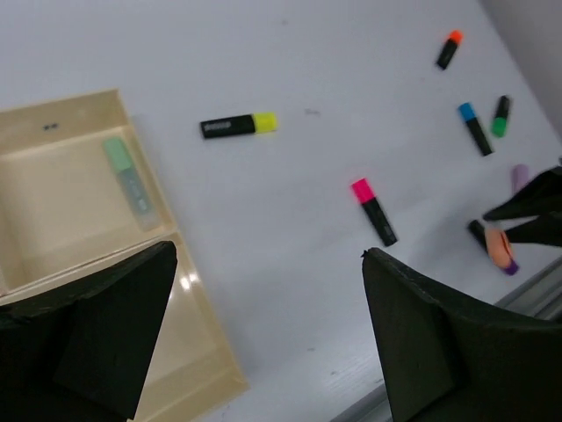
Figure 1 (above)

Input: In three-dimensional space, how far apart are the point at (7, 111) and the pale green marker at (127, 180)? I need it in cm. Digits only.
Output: 12.5
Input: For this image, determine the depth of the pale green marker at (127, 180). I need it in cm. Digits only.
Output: 39.6
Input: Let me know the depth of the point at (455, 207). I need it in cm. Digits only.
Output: 57.3
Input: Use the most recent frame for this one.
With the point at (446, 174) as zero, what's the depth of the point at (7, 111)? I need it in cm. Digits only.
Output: -27.5
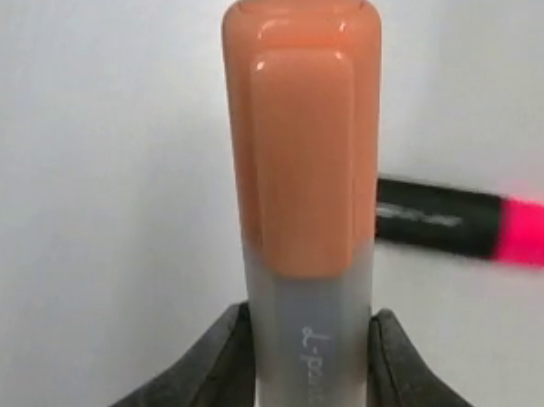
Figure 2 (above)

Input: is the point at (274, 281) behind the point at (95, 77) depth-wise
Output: no
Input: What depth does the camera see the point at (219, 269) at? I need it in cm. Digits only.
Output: 29.2
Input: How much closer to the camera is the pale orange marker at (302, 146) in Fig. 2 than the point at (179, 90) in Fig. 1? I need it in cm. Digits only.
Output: 35.3
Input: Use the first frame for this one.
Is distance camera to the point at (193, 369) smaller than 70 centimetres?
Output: yes
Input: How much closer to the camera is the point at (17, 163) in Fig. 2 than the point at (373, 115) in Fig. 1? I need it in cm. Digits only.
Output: 28.9
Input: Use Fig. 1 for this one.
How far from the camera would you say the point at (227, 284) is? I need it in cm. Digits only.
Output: 41.3
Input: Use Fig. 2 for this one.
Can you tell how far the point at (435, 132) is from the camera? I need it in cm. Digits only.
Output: 29.8
